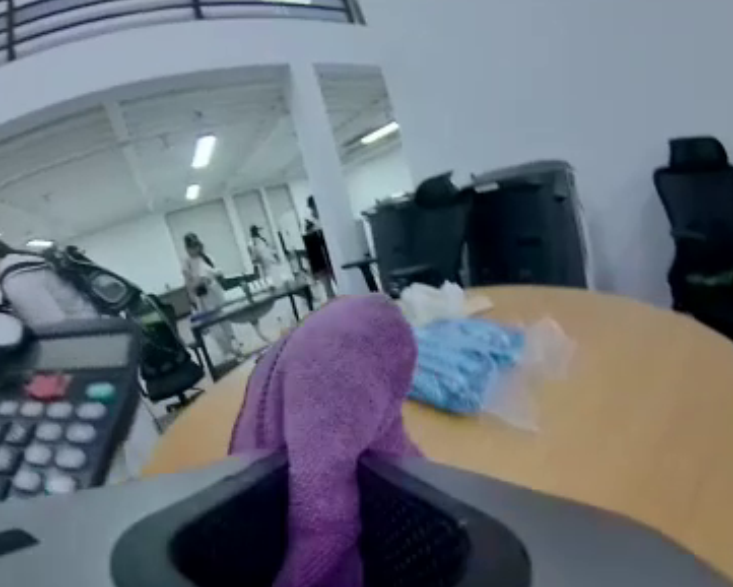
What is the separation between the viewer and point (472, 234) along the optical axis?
5.416 ft

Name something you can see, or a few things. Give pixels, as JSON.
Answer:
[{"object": "cloth", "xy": [334, 427]}, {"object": "calculator", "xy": [35, 421]}]

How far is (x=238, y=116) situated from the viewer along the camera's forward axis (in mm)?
3144

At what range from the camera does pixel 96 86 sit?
52.77 inches

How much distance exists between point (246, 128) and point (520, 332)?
4.18m

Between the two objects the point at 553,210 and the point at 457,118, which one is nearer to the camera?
the point at 553,210

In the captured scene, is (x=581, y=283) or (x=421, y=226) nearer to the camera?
(x=581, y=283)

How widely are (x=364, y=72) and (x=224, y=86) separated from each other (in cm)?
134.8

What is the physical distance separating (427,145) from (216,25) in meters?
1.95

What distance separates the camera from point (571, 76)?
4.758 ft

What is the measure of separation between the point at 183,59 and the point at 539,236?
99.55 inches

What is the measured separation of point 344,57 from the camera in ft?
7.71

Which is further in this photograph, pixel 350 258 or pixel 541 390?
pixel 350 258

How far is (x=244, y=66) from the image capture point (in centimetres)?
189.6

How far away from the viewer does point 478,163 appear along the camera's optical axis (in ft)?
7.20

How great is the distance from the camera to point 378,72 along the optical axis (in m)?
2.62

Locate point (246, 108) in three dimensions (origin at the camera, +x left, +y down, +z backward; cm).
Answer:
(134.0, -216.7, -307.4)

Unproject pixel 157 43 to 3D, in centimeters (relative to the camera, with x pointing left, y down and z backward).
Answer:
(141.1, -179.3, -150.4)
